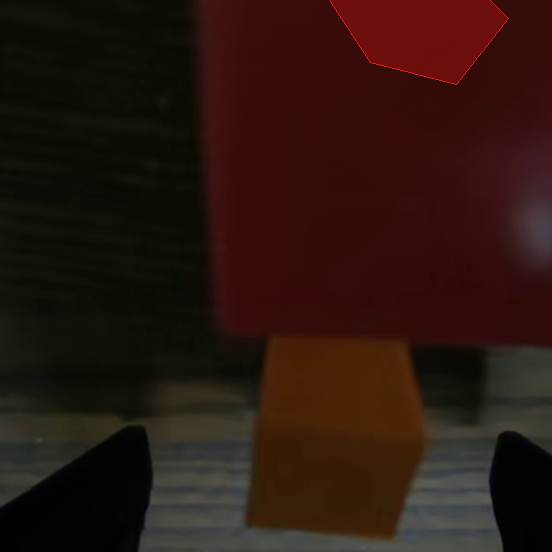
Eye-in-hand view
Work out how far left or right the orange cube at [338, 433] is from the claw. 0.004 m to the right
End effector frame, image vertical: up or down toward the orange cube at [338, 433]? up
